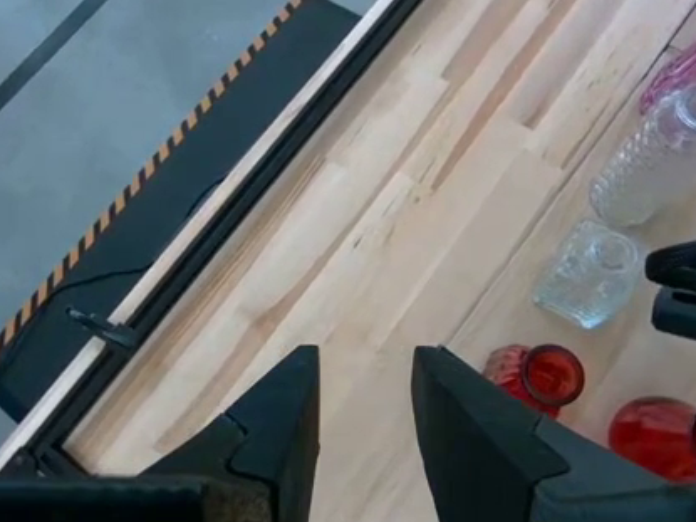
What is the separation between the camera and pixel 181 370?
1.622 feet

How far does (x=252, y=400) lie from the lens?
7.7 centimetres

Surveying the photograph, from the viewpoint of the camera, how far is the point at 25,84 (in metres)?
1.72

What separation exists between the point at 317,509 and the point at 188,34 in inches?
65.73

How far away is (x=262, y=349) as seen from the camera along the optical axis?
49.7 cm

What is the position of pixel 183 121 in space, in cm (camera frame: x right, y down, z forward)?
(-49.6, -41.8, 162.3)

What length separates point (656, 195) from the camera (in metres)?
0.42

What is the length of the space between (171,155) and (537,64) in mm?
1203

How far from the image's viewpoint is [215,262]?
52.9cm

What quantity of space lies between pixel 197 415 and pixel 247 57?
1.42m

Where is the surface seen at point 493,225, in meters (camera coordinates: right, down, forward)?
(0.139, -0.033, 0.527)

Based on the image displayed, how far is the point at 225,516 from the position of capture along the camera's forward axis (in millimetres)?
35

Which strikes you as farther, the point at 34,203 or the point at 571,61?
the point at 34,203

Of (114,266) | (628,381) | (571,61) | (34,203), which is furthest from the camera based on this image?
(34,203)

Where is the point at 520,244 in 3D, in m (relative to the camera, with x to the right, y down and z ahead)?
(0.162, -0.015, 0.518)

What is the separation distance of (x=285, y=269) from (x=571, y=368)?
273mm

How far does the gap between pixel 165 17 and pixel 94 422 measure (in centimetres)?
164.2

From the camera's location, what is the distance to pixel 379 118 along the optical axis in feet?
1.89

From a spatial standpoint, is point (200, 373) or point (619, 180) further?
point (200, 373)

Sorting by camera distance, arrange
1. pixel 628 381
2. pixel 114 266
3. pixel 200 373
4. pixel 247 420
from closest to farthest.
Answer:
1. pixel 247 420
2. pixel 628 381
3. pixel 200 373
4. pixel 114 266

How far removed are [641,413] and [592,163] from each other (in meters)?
0.26

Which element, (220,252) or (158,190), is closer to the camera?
(220,252)

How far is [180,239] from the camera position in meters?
0.53
